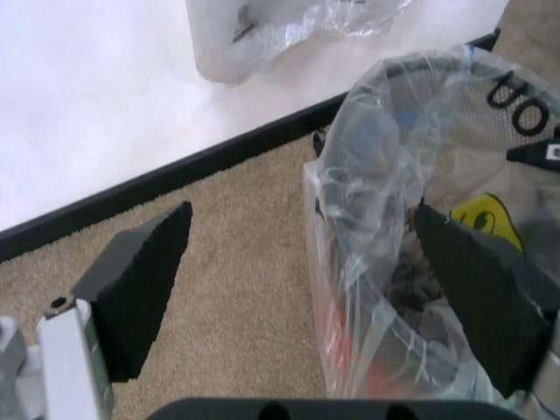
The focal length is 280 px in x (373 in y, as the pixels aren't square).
**Question:** Find out if the point at (443, 64) is farther than 700 mm from the camera
**Answer:** no

**Question:** Where along the depth axis is the point at (192, 320), counting from the camera?
**Answer:** That's 445 mm.

**Question:** please estimate depth for the point at (195, 287)
**Answer:** It's about 467 mm away.

**Question:** What's farther from the viewpoint: the point at (248, 211) or the point at (528, 304)?
**Answer:** It's the point at (248, 211).

**Question:** how far away is the point at (140, 209) from the camera in this shot
**Answer:** Maybe 529 mm.

**Question:** how far is the point at (192, 320) from the point at (443, 64) in real life
**Answer:** roughly 414 mm

**Question:** Estimate the real-world distance between the point at (528, 304) and the point at (195, 287).
**Answer:** They're about 449 mm apart.

**Question:** Looking at this photo, what's the depth of the point at (157, 290)?
**Answer:** About 94 mm from the camera.

